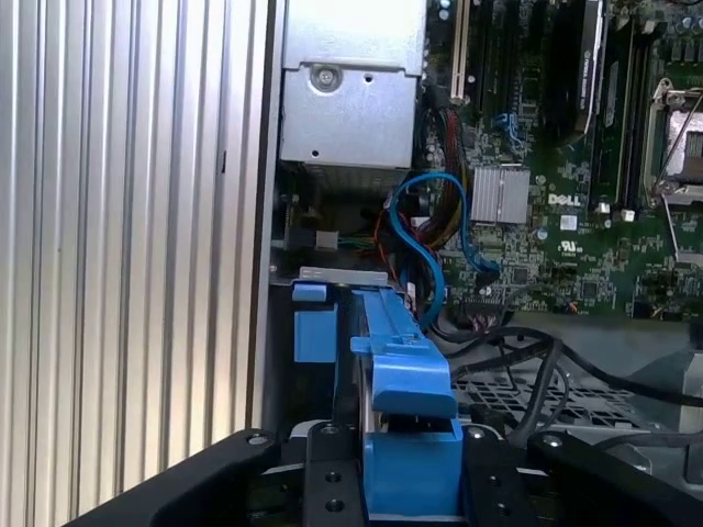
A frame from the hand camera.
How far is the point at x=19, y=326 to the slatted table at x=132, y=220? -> 14.1 centimeters
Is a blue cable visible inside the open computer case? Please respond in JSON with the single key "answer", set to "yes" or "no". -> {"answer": "yes"}
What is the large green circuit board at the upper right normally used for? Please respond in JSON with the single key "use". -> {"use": "connecting a computer's components so that they can work together"}
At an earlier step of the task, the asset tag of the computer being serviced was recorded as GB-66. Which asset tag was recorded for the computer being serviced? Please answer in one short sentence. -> The recorded asset tag was GB-66.
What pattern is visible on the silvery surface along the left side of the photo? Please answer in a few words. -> Parallel straight ridges
